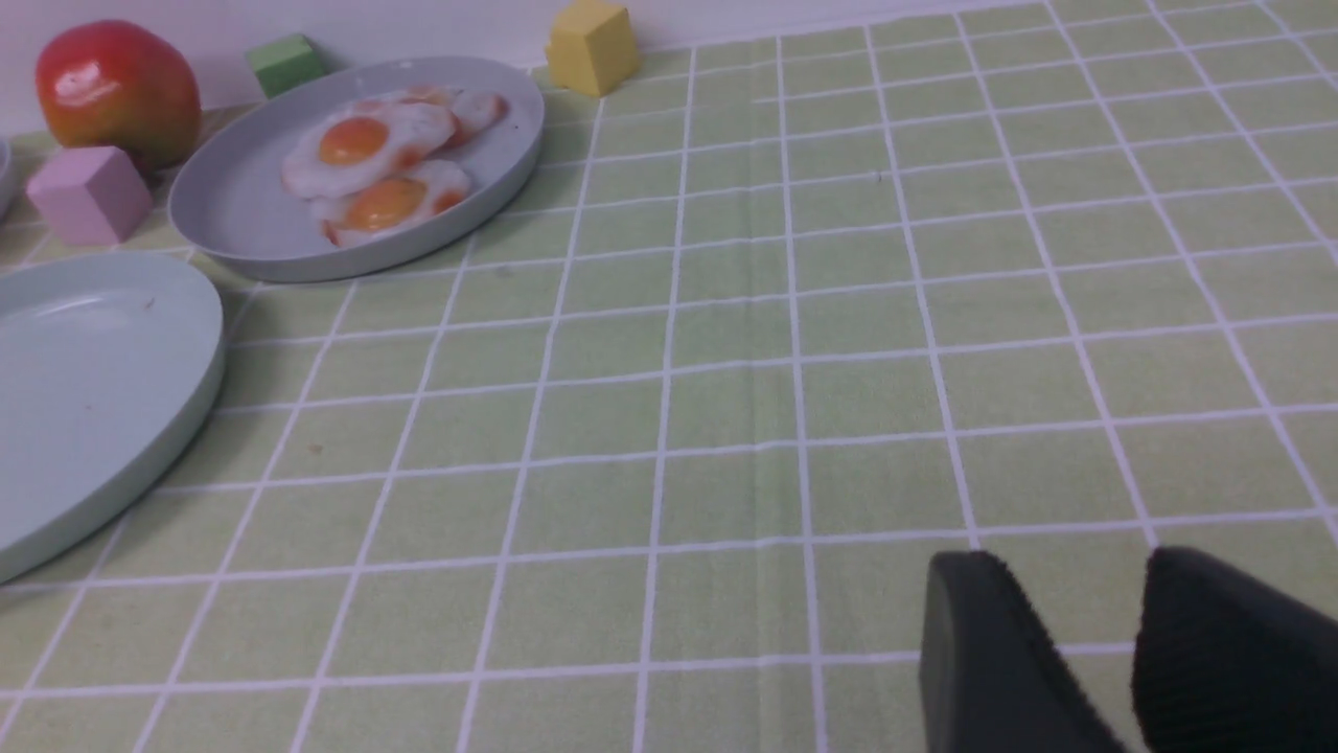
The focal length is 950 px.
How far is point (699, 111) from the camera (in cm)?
48.4
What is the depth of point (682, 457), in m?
0.316
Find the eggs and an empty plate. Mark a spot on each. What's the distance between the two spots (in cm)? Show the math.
Eggs: pixel (367, 152), depth ≈ 46.9 cm
Empty plate: pixel (93, 367), depth ≈ 39.9 cm
Offset in the image plane ≈ 14.1 cm
Depth offset = 46.9 - 39.9 = 7.0 cm
Straight-line distance = √(offset in the image plane² + depth offset²) = √(14.1² + 7.0²) = 15.7 cm
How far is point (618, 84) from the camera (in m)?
0.519
